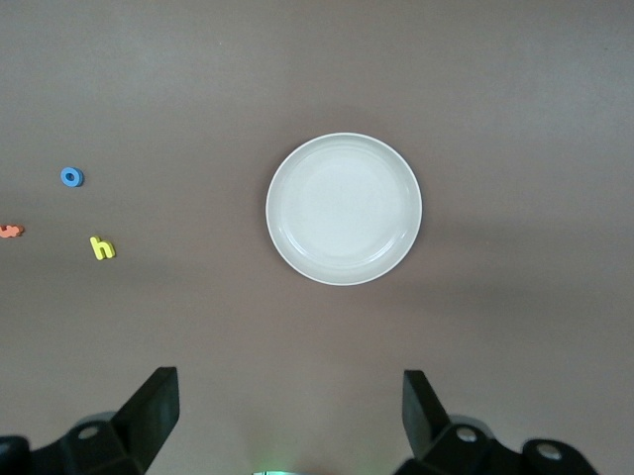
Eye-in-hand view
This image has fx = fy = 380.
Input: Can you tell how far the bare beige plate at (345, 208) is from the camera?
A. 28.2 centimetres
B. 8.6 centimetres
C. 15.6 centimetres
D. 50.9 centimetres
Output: D. 50.9 centimetres
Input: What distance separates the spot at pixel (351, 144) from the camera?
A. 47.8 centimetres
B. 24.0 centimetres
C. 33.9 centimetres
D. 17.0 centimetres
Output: A. 47.8 centimetres
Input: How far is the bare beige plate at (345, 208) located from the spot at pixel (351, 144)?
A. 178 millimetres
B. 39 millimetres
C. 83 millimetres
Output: C. 83 millimetres
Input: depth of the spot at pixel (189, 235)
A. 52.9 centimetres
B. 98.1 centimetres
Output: A. 52.9 centimetres
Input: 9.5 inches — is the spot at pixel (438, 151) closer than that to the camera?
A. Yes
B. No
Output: B. No
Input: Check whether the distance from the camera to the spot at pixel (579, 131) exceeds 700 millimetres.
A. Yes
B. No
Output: B. No
